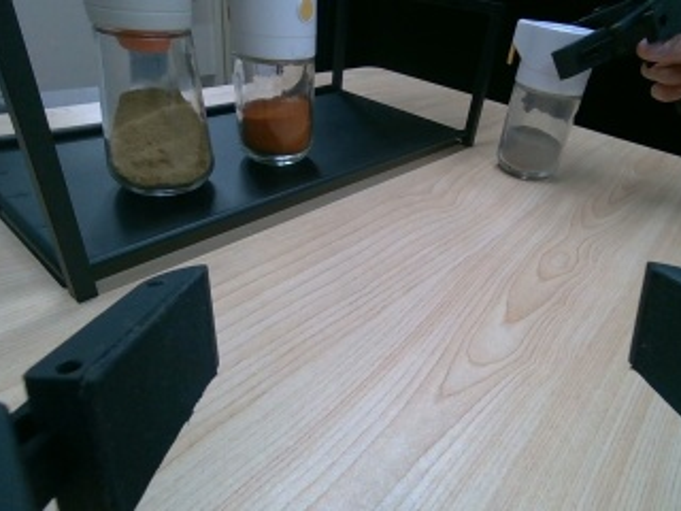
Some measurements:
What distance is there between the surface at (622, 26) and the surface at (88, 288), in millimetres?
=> Roughly 447 millimetres
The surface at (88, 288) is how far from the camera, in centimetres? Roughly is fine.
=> Roughly 28 centimetres
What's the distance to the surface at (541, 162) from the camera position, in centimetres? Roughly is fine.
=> Roughly 45 centimetres
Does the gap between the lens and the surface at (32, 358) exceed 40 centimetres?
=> Nope
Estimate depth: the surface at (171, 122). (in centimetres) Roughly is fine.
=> Roughly 33 centimetres
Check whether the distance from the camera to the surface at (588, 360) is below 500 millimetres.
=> Yep
